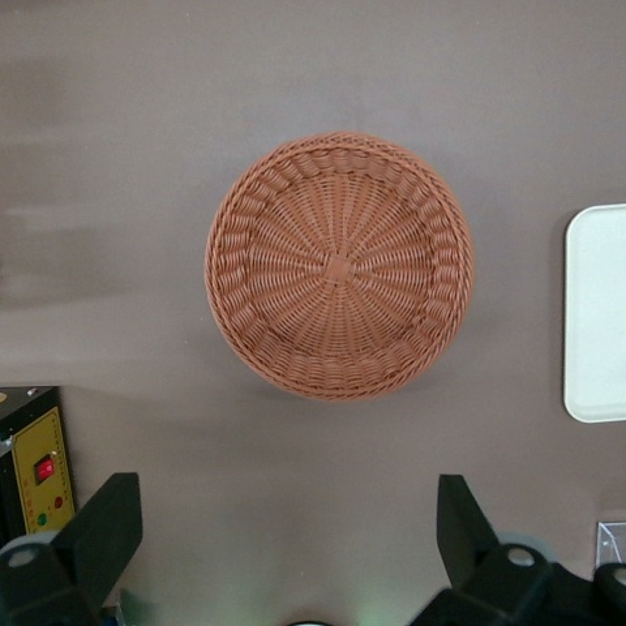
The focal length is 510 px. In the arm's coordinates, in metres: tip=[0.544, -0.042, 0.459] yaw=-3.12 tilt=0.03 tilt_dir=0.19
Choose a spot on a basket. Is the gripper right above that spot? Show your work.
Basket: at (341, 248)
Where the gripper would land: (330, 299)
Gap right in the picture ≈ 0.013 m
Gap up in the picture ≈ 0.061 m
Picture right, in the arm's axes = (cos(yaw), sin(yaw)) = (cos(-3.12), sin(-3.12)) = (-1.000, -0.022)
Picture up, in the arm's axes = (-sin(yaw), cos(yaw)) = (0.022, -1.000)
Move = gap right × picture right + gap up × picture up = 0.013 × (-1.000, -0.022) + 0.061 × (0.022, -1.000) = (-0.012, -0.061) m
New position = tip + move = (0.544, -0.042) + (-0.012, -0.061) = (0.532, -0.103) m
Length of the move = √((-0.012)² + (-0.061)²) = 0.062 m
Lined up (within 0.02 m)? 0.062 ≥ 0.02, so no
